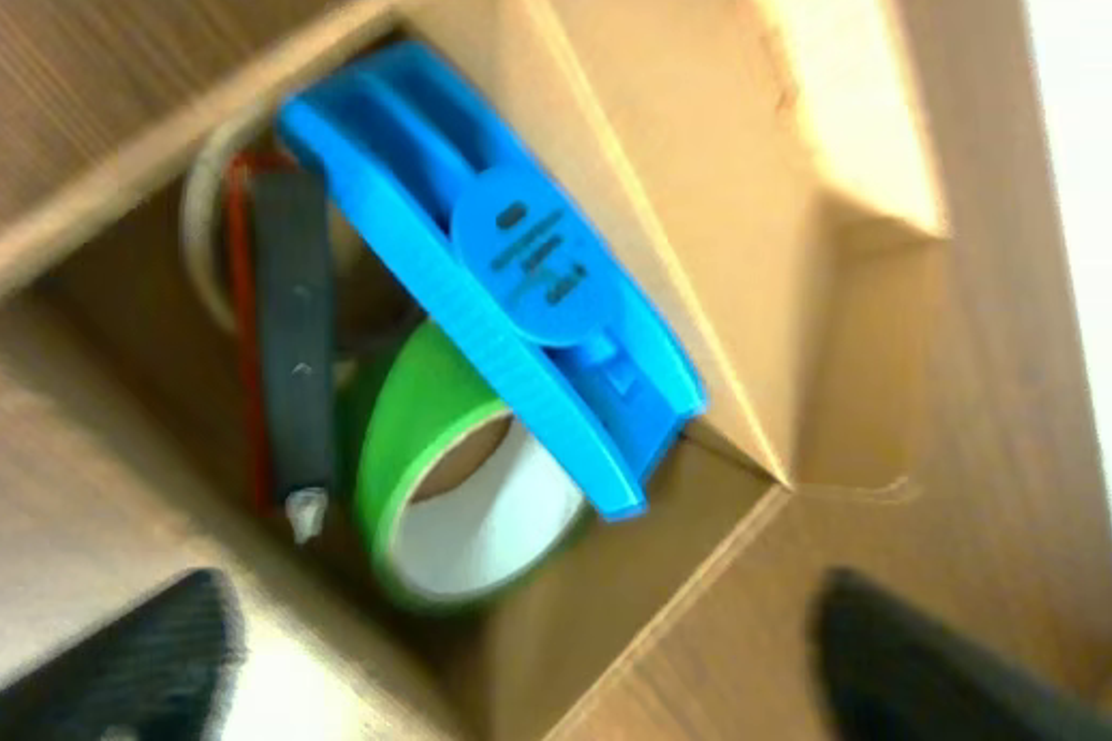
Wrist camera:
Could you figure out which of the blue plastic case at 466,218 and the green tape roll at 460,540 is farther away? green tape roll
